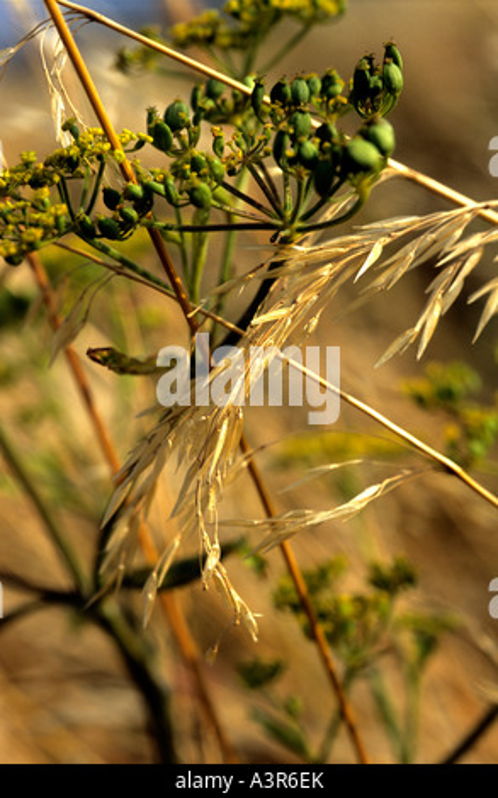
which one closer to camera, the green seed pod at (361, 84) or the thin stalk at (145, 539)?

green seed pod

